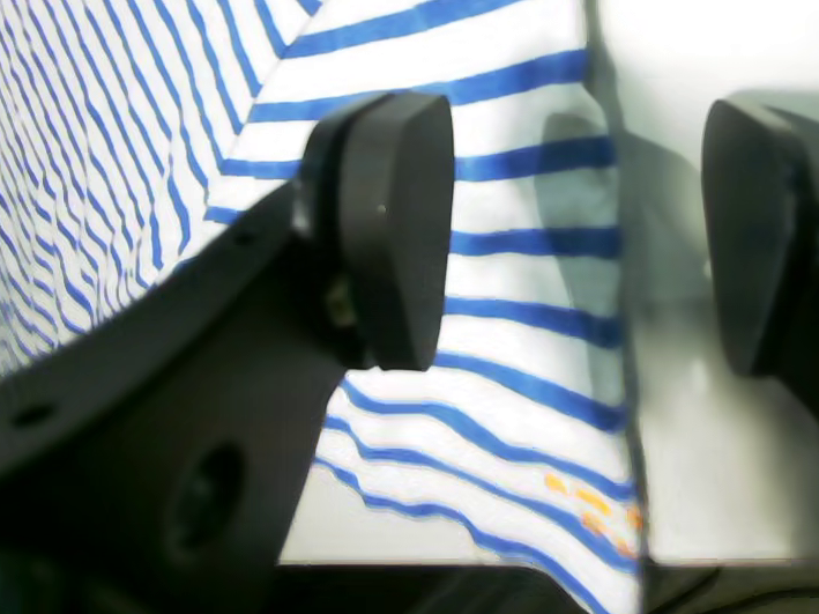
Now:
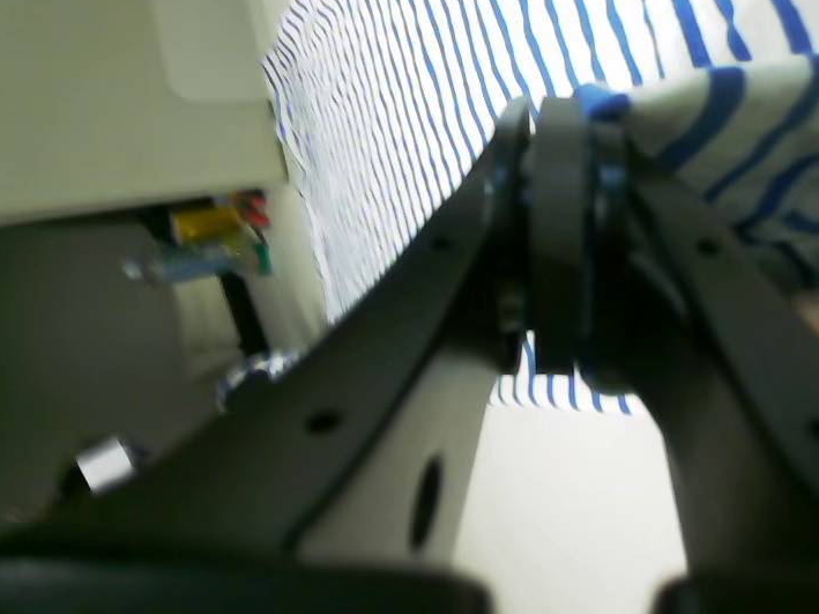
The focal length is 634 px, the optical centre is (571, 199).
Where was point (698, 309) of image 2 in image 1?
on the gripper
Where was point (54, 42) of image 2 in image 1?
out of view
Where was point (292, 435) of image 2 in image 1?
on the gripper
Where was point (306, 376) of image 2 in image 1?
on the gripper
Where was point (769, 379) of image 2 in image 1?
on the gripper
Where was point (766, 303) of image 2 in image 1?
on the gripper
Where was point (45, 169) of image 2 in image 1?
out of view
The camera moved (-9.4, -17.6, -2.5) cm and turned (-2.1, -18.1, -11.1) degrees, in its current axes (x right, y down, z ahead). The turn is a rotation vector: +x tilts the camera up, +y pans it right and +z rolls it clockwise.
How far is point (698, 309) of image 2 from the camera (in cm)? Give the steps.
Match in image 1: it moves with the camera, so can't triangulate
Depth ≈ 7.6 cm
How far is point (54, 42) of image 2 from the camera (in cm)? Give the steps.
Match in image 1: out of view, so can't triangulate
Depth ≈ 64.6 cm
